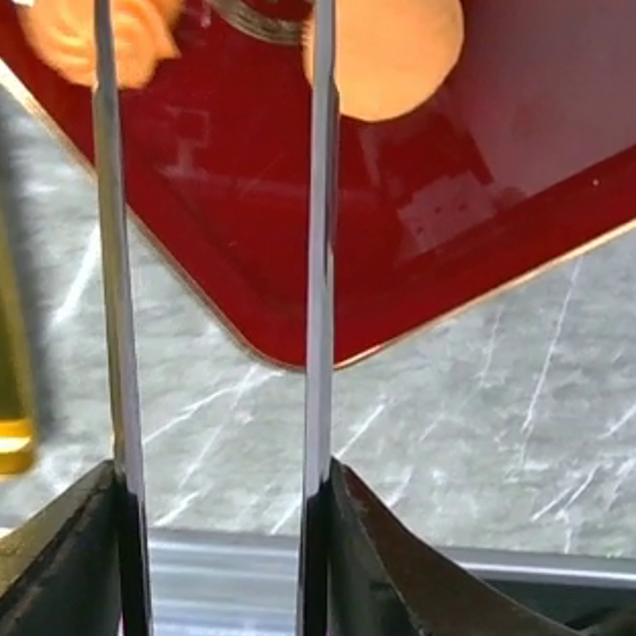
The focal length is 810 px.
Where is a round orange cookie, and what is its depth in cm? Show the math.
Position in the image: (397, 9)
Opposite edges: (338, 39), (463, 39)
Span in the image = 463 - 338 = 125 px
True span ≈ 3.4 cm
Distance from the camera = focal length · true span / span in the image = 810 · 3.4 / 125 = 22.0 cm
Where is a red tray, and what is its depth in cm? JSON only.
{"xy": [598, 101], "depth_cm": 23.4}
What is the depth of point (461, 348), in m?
0.30
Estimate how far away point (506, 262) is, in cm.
26.6
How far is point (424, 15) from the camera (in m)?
0.21
